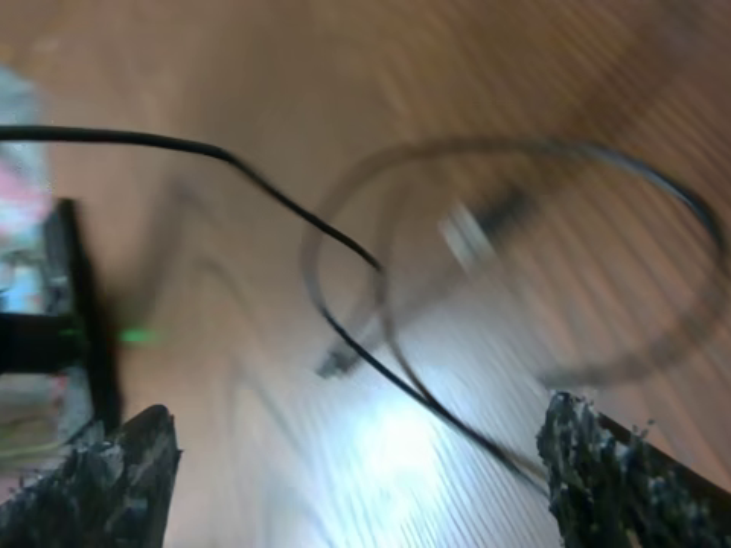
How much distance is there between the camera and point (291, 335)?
37.6cm

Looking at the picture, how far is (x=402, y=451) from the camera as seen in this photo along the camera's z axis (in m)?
0.308

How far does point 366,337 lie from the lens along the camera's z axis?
0.338 m

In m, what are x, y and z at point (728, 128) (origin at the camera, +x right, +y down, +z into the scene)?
(0.176, -0.070, 0.244)

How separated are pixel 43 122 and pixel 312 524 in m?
0.745

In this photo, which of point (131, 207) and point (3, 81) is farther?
point (3, 81)

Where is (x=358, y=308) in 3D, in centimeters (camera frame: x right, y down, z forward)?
(-0.5, 2.4, 34.6)

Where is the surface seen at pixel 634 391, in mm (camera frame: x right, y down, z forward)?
(131, 58, 246)

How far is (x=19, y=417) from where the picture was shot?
0.458 m

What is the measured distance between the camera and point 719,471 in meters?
0.223

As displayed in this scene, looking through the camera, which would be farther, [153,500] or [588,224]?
[588,224]

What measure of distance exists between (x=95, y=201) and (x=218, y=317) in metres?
0.297

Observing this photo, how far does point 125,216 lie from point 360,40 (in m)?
0.333

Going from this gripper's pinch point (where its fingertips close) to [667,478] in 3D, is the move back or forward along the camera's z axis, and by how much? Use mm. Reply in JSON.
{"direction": "back", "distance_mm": 30}

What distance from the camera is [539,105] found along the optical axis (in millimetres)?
299

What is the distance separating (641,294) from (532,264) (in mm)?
57

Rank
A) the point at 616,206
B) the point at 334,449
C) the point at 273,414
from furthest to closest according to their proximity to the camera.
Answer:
the point at 273,414 → the point at 334,449 → the point at 616,206

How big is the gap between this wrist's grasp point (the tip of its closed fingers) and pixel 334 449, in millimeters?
257

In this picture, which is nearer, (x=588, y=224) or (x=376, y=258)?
(x=588, y=224)

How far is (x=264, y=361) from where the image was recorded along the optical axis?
1.270 ft

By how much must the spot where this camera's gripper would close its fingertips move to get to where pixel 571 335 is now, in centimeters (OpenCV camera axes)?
(11.3, -0.2, 17.1)

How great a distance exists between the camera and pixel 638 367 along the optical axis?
0.247 meters

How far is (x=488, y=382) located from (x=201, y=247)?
29.6 cm

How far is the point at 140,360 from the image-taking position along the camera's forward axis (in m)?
0.484

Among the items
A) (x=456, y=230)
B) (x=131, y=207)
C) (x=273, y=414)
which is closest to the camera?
(x=456, y=230)

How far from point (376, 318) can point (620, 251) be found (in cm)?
15.2

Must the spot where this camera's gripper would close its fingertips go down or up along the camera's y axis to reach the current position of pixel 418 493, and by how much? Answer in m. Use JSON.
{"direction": "down", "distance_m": 0.097}
